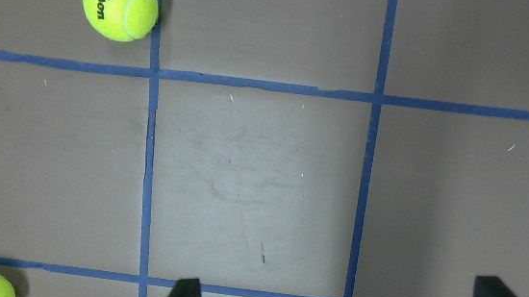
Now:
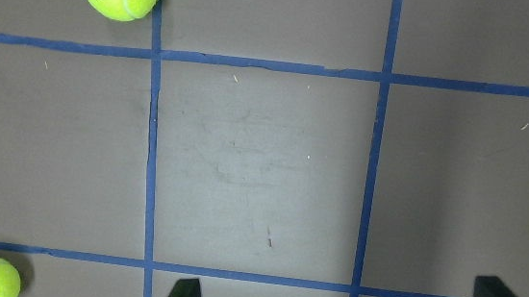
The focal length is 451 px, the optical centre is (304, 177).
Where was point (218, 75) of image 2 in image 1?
[215, 94]
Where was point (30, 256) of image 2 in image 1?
[25, 271]
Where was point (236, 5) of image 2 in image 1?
[233, 27]
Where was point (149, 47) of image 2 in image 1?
[148, 66]
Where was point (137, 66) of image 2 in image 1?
[135, 85]
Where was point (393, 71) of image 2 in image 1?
[385, 93]
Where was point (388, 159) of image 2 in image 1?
[379, 177]
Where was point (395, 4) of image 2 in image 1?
[387, 29]
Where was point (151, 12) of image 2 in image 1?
[150, 32]
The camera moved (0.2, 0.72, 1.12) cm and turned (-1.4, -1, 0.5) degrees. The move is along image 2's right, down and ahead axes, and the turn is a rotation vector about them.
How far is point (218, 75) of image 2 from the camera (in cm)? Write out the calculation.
Match in image 1: (215, 94)
Lens distortion: small
Without the rotation = (215, 94) rotated by (1.4, 1, -0.5) degrees = (222, 84)
Parallax in y = 84 - 75 = 9 px, too small to triangulate
Depth by eye ≈ 46.7 cm
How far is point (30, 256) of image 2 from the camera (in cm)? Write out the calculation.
Match in image 1: (25, 271)
Lens distortion: small
Without the rotation = (25, 271) rotated by (1.4, 1, -0.5) degrees = (38, 261)
Parallax in x = 38 - 30 = 8 px, too small to triangulate
Depth by eye ≈ 52.5 cm
